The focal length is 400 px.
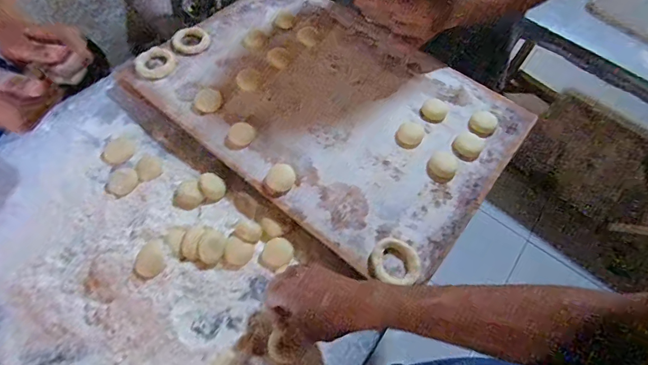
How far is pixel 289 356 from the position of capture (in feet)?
1.650

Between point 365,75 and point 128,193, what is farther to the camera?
point 365,75

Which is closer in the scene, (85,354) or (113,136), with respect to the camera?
(85,354)

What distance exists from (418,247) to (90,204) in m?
0.484

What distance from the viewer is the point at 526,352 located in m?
0.414

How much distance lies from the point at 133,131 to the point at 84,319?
12.16 inches

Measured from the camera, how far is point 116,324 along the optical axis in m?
0.509

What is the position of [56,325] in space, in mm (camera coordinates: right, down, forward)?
(-325, 172, 504)

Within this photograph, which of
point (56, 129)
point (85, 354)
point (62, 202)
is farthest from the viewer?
point (56, 129)

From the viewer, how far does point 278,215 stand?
0.587m

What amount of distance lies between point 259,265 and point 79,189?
0.307 meters

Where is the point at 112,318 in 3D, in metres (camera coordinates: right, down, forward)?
(-0.261, 0.166, 0.511)

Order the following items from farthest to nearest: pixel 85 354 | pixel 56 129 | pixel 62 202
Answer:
pixel 56 129 > pixel 62 202 > pixel 85 354

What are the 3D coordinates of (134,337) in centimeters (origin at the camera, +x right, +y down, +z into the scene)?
(-22.9, 18.6, 50.4)

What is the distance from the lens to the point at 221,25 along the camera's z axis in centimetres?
78.4

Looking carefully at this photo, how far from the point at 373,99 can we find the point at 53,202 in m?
0.529

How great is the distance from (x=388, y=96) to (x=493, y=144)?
0.192 m

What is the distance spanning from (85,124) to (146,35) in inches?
59.95

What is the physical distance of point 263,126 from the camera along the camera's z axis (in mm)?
654

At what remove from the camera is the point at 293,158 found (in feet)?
2.057

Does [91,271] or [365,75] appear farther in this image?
[365,75]

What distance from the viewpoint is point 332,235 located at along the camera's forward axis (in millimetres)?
561

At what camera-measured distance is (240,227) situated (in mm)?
579
